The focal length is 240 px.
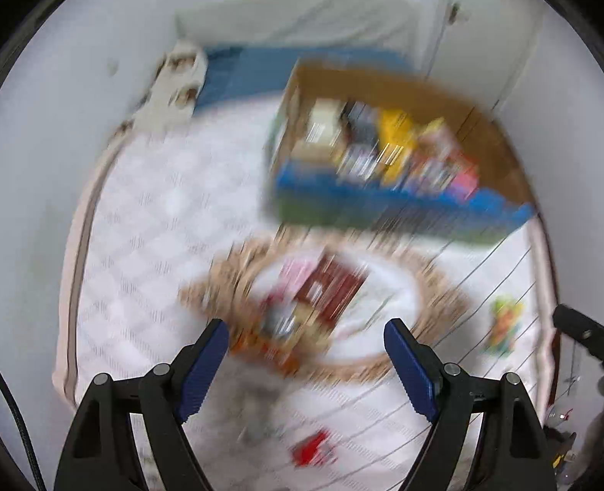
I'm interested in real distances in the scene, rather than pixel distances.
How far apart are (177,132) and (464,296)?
1.775 feet

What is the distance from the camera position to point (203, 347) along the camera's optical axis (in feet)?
0.276

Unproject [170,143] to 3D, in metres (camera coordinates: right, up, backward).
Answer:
(-0.224, 0.176, -0.329)

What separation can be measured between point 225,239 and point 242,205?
0.050 metres

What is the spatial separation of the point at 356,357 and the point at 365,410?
8.3 cm

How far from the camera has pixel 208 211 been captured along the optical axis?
0.988ft

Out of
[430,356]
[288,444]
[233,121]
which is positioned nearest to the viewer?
[430,356]

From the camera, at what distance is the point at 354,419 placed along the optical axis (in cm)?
24.7

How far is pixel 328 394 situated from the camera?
0.846 ft

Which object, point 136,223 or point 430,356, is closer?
point 430,356

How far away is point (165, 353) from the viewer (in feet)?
0.818

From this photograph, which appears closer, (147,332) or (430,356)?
(430,356)

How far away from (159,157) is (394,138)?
37.4cm

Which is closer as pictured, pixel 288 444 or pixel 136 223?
pixel 288 444

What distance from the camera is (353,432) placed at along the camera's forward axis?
0.785ft

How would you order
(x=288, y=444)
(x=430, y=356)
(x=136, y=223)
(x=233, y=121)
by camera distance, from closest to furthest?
1. (x=430, y=356)
2. (x=288, y=444)
3. (x=136, y=223)
4. (x=233, y=121)

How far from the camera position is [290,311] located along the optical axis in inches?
10.93

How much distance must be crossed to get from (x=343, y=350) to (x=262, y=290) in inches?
4.93

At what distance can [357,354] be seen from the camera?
0.871 ft

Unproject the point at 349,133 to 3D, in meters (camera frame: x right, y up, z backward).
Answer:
(0.070, 0.170, -0.322)

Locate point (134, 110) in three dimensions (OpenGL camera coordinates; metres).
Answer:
(-0.870, 0.716, -0.840)

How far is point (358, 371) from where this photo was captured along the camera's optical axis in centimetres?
26.1

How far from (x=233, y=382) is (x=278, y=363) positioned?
0.069 m
